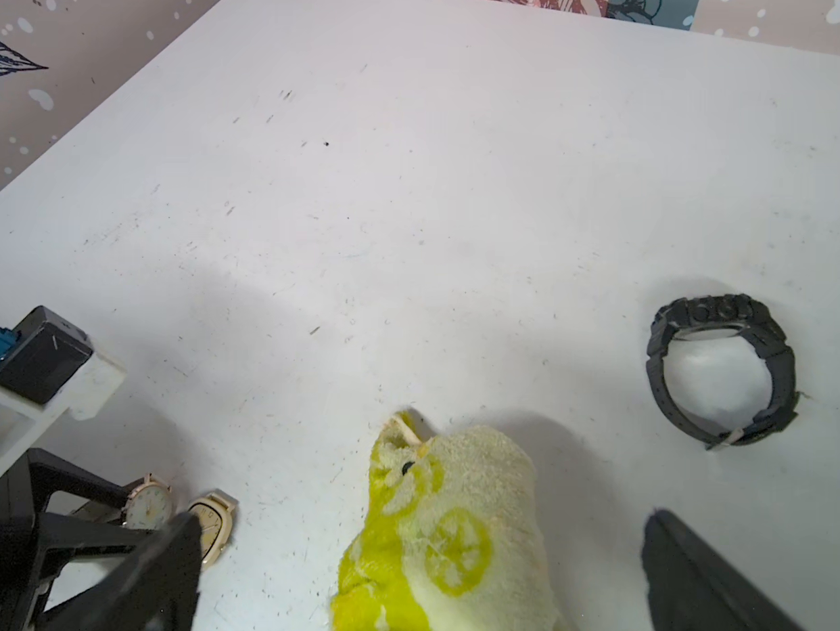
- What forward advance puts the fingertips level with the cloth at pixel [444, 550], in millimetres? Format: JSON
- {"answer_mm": 62}
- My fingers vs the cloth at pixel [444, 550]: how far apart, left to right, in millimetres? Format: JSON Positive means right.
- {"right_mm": 8}
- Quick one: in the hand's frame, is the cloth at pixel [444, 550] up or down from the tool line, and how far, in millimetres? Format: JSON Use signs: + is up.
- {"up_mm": -96}
